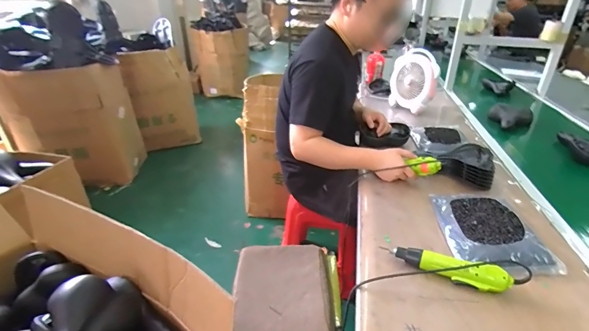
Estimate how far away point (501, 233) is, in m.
0.821
